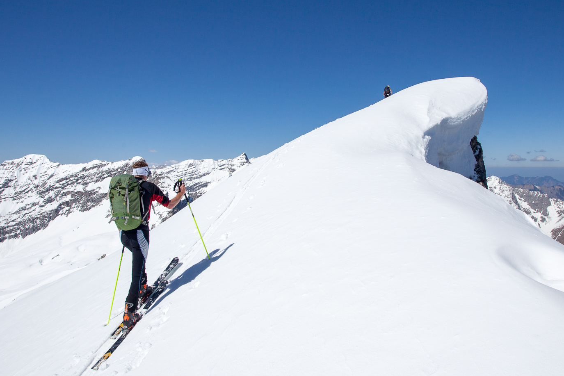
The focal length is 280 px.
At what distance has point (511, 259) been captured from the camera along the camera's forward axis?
4.29m

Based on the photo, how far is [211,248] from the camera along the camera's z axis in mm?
8656

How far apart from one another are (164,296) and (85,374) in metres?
1.97

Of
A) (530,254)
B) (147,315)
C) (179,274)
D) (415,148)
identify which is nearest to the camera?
(530,254)

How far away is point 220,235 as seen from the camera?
31.0ft

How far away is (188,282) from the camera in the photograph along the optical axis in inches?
275

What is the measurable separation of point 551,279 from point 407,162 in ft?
20.3

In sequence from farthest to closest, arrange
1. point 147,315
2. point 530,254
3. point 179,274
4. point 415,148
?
point 415,148
point 179,274
point 147,315
point 530,254

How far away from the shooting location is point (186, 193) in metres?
7.29

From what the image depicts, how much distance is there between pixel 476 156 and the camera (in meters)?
24.3

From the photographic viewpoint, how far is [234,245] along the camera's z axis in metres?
7.98

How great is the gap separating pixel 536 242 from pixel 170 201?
282 inches

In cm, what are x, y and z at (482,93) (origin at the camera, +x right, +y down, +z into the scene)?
(1529, -720, 2049)

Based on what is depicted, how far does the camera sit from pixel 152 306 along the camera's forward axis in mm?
6543

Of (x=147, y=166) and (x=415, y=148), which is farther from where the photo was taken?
(x=415, y=148)

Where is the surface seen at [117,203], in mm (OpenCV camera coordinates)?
(-3445, 316, 6109)

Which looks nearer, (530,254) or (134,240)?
(530,254)

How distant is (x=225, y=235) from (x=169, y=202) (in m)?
2.96

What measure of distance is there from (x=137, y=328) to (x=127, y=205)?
2.43 metres

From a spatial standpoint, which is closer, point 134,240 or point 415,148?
point 134,240

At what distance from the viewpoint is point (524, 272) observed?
419 centimetres

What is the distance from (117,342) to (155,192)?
2940mm

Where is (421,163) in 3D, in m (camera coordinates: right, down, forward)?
(5.26, -0.91, 10.35)
